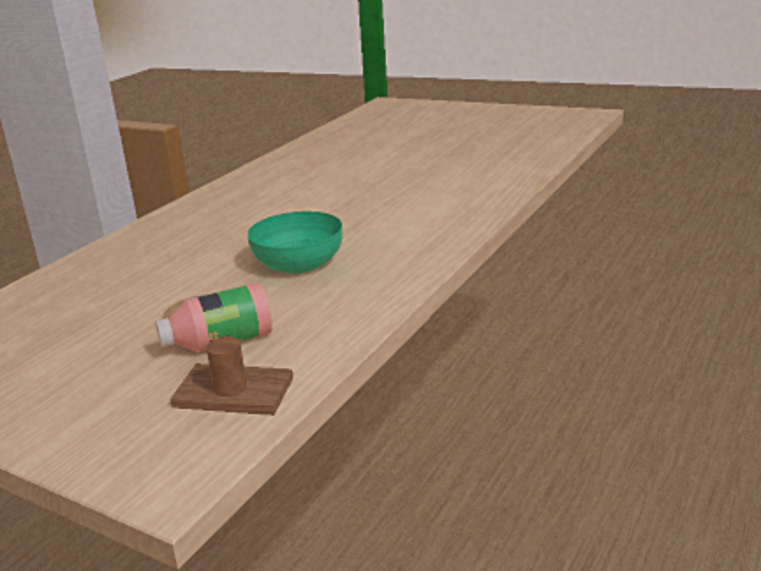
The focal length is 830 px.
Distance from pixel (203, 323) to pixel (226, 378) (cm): 10.3 cm
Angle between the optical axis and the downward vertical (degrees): 64 degrees
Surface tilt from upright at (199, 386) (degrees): 90 degrees
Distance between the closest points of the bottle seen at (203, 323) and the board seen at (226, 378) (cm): 2.4 cm
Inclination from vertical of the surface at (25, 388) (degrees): 90 degrees
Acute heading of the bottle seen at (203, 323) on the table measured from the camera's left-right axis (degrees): 24 degrees
